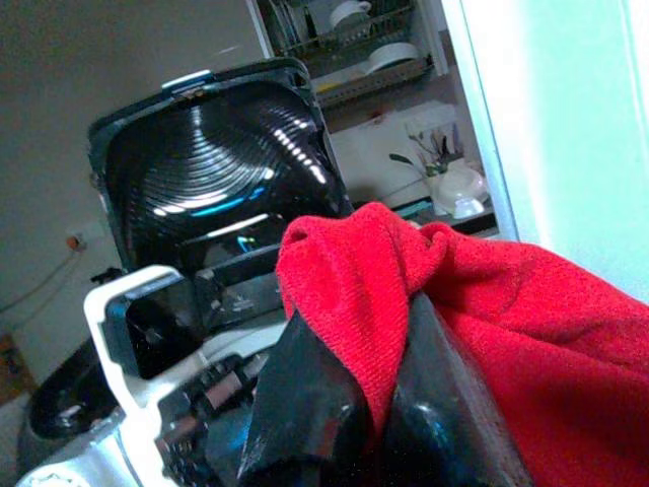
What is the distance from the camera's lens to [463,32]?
335mm

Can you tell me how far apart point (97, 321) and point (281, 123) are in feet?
2.155

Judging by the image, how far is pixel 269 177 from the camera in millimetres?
800

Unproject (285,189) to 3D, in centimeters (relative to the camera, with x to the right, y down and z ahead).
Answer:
(-7.5, -9.8, 80.7)

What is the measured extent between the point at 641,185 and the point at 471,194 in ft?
3.186

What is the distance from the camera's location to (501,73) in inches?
13.25

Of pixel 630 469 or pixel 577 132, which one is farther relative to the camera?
pixel 577 132

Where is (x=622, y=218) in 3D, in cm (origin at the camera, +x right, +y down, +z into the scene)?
(20.2, -1.4, 27.5)

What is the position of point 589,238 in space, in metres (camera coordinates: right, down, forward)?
(0.207, 0.000, 0.315)

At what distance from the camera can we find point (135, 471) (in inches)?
7.95

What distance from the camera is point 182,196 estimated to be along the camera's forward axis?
81.2cm

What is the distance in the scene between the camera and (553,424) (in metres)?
0.086

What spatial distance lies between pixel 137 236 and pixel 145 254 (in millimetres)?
39

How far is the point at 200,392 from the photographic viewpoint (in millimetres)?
182

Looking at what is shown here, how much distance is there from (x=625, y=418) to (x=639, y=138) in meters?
0.226

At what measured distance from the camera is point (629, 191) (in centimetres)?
26.2

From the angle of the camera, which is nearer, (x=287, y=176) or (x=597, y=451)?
(x=597, y=451)

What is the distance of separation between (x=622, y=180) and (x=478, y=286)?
237 millimetres

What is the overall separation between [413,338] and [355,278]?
13 mm

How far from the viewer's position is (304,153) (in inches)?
31.62

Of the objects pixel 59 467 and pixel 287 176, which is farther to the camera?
pixel 287 176

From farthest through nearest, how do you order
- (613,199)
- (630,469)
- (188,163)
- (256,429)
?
(188,163) → (613,199) → (630,469) → (256,429)

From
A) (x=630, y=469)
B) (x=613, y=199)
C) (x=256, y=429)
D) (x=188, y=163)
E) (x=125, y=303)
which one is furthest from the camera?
(x=188, y=163)
